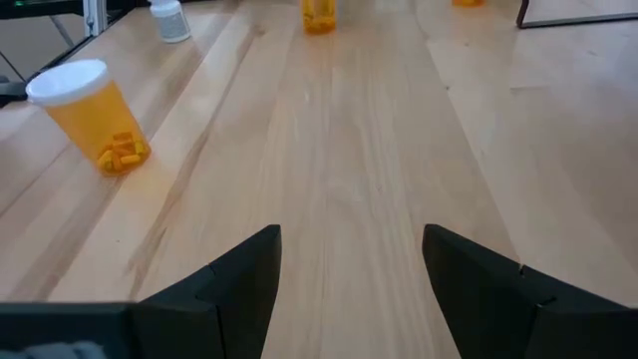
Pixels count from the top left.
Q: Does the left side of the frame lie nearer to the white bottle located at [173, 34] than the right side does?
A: yes
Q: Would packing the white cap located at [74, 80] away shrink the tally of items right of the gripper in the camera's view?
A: no
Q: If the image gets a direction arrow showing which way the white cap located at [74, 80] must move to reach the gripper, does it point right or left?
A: right
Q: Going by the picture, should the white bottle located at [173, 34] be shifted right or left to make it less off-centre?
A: right
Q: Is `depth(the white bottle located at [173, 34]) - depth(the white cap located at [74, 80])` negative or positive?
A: positive
